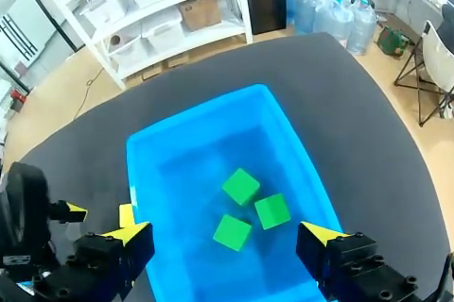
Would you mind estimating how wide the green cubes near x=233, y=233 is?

3.2 centimetres.

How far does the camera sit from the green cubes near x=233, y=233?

18.6 centimetres.

